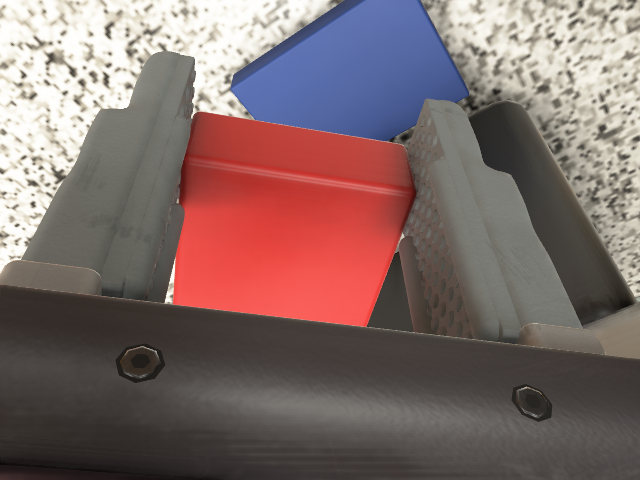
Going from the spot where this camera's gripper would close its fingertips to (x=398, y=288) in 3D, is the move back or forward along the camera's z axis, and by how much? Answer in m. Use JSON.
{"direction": "forward", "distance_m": 0.218}

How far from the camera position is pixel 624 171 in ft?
1.636

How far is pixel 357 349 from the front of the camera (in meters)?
0.068

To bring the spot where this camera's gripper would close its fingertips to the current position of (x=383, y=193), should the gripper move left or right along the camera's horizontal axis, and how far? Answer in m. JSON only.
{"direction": "right", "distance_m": 0.019}

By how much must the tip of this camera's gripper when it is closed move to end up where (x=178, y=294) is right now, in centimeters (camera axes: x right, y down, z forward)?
(-3.4, 4.3, 0.8)

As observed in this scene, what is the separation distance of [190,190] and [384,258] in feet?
0.168

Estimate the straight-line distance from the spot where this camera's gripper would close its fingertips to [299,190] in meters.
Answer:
0.022

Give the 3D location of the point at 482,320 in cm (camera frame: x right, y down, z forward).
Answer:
(2.5, 1.2, 9.2)

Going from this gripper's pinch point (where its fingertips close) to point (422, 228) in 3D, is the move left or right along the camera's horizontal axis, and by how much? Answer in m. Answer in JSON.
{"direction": "right", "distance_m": 0.027}

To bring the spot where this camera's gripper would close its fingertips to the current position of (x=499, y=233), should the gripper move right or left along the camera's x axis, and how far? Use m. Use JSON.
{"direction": "right", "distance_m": 0.037}

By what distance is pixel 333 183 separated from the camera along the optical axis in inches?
5.35

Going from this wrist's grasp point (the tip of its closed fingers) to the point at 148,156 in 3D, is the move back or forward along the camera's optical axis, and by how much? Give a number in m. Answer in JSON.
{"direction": "back", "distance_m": 0.046}

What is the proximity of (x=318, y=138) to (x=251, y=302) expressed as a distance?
1.89 inches

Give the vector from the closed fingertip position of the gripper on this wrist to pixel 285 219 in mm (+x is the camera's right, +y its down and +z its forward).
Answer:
(-4, 24, -8)

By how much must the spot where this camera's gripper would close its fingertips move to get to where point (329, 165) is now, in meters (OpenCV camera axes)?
(0.006, 0.011, -0.012)

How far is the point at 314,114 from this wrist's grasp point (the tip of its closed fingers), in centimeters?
28.8

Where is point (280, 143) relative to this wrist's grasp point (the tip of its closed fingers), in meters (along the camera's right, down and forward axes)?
(-0.005, 0.006, -0.009)

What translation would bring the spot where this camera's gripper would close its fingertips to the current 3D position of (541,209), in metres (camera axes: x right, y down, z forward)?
(0.132, 0.011, 0.193)

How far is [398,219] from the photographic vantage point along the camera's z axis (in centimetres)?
14.3

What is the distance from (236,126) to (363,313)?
62mm
